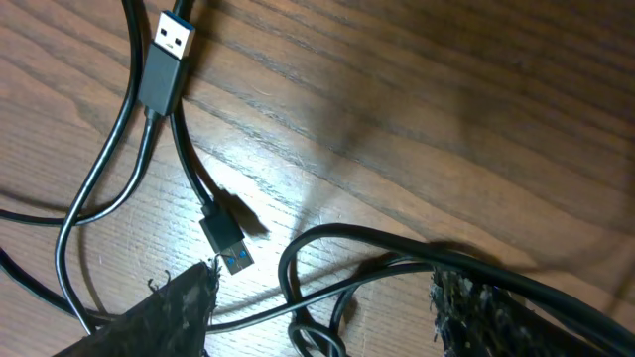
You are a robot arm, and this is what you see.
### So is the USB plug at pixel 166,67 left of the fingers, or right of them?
left

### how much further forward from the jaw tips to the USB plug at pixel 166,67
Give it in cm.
5.7 cm

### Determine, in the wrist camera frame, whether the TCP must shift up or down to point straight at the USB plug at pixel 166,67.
up

